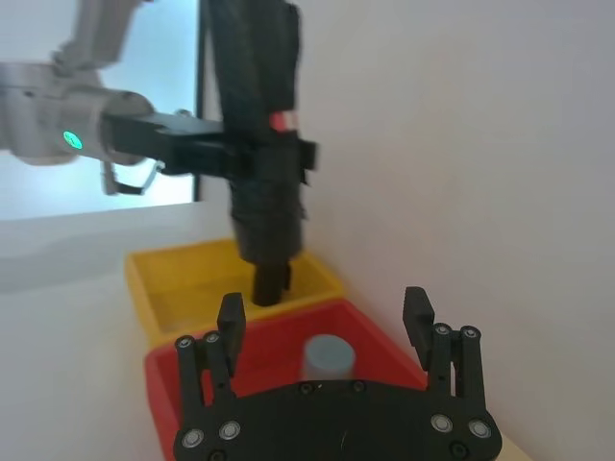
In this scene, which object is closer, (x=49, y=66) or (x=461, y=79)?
(x=49, y=66)

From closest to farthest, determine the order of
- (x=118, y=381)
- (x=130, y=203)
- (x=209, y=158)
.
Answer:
(x=209, y=158) < (x=118, y=381) < (x=130, y=203)

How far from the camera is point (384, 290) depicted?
464mm

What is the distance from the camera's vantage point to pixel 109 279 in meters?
0.54

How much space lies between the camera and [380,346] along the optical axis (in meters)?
0.41

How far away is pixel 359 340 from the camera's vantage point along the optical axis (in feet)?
1.41

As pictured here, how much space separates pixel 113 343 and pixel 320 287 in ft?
0.85

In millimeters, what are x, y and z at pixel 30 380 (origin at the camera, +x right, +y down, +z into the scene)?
(-287, 155, 385)

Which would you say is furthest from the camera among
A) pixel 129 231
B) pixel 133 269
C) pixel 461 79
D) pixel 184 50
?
pixel 184 50

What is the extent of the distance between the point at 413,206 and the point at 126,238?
0.47 meters

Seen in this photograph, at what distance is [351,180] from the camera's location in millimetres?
493

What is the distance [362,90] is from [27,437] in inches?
19.39

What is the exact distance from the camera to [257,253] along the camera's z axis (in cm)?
25.2

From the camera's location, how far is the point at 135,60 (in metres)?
0.85

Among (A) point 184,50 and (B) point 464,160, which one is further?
(A) point 184,50

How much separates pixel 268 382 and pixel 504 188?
309 millimetres

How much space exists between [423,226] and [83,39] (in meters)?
0.34

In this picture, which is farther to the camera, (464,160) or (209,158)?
(464,160)

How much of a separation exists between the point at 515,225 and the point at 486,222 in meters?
0.03

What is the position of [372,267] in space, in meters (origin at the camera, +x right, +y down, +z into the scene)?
(0.080, 0.047, 0.479)

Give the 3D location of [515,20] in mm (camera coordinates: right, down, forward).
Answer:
(166, -169, 301)

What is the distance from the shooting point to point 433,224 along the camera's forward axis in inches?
15.34

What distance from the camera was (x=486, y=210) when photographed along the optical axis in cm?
33.7
